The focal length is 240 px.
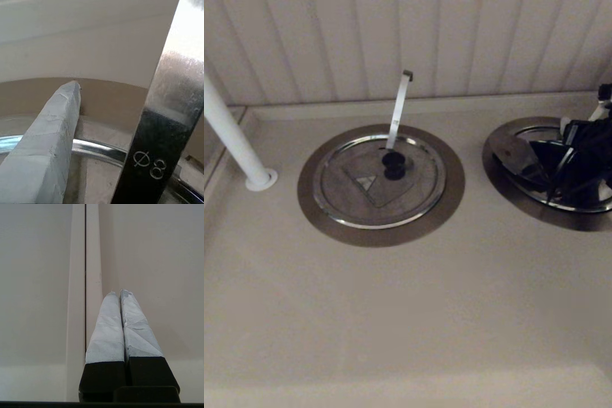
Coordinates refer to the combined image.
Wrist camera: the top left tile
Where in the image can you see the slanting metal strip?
[190, 45]

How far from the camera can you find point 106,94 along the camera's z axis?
13.0 cm

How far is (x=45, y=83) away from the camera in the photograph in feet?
0.452

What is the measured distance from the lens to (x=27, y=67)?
157mm

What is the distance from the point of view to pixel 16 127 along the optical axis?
12.2cm

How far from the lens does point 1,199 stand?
67mm
